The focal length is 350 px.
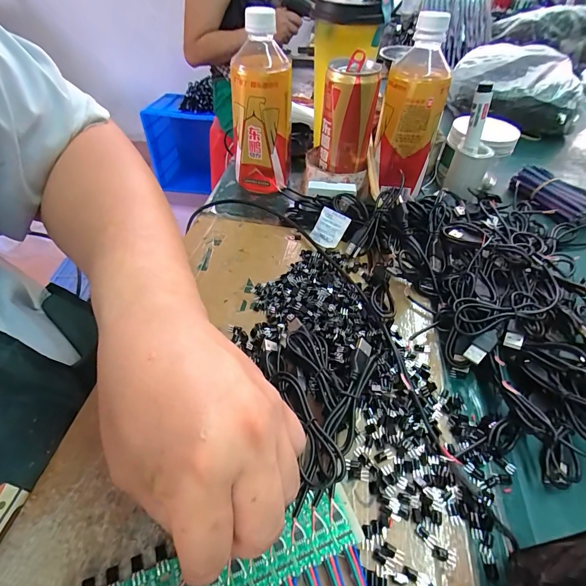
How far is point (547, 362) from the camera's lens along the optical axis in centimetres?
26.7

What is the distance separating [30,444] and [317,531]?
179 millimetres

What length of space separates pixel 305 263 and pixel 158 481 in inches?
9.77

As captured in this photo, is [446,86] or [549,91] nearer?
[446,86]

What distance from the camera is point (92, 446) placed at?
0.752 feet

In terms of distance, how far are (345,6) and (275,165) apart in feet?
0.607

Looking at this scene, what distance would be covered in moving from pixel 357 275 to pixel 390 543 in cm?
22.0

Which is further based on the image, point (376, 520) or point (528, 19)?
point (528, 19)

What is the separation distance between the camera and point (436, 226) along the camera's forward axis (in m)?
0.353

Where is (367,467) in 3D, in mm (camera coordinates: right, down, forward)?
(48, 112, 221)

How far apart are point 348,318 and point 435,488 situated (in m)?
0.134

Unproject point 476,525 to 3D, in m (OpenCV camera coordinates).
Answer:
(0.108, 0.137, 0.203)

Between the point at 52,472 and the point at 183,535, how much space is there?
5.48 inches

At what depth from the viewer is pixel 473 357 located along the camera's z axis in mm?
258

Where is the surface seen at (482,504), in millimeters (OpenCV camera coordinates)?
(115, 128, 209)

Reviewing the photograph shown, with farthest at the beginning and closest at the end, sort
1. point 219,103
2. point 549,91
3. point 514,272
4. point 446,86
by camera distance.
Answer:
point 219,103 → point 549,91 → point 446,86 → point 514,272

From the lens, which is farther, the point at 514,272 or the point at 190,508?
the point at 514,272

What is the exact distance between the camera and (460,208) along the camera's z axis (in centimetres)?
39.8

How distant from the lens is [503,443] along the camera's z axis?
235 millimetres

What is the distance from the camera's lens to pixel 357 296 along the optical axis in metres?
0.309

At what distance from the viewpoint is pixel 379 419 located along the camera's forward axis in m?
0.242

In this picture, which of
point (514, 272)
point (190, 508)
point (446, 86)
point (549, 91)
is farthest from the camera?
point (549, 91)

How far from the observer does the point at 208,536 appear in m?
0.135
